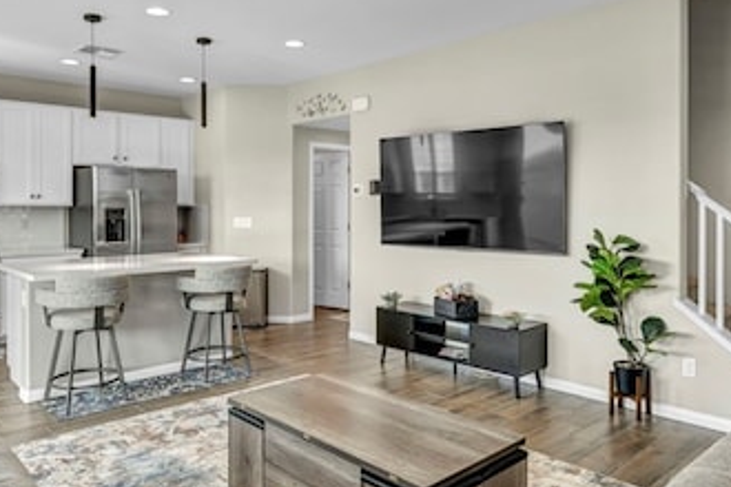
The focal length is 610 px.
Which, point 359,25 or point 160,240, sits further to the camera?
point 160,240

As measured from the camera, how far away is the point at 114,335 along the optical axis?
14.0 feet

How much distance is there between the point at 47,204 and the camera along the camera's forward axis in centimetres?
627

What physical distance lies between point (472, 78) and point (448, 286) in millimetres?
1719

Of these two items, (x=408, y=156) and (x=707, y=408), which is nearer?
(x=707, y=408)

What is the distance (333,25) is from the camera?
4.51m

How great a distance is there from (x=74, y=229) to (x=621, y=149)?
5497 millimetres

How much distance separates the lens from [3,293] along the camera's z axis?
225 inches

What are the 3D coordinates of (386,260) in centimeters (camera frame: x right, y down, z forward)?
(19, 14, 569)

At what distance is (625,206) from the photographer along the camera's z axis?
4087 millimetres

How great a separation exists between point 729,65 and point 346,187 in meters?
4.74

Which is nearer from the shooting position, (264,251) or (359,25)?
(359,25)

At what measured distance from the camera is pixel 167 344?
4.81 meters

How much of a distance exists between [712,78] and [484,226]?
2.04m

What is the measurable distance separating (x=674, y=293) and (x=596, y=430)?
0.99 metres

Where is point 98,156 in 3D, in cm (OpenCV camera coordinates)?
(-293, -97, 652)

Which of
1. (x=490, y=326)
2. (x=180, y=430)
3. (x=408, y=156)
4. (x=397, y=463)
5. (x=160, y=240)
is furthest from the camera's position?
(x=160, y=240)

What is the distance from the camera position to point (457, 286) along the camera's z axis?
505 centimetres

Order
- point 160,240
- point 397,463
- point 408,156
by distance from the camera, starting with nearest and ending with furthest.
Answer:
point 397,463, point 408,156, point 160,240

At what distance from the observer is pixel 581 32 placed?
13.8ft

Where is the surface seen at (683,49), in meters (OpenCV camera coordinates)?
(1.99, -1.23, 3.77)

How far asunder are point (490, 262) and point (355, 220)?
1642 millimetres

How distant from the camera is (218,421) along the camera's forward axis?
12.3 ft
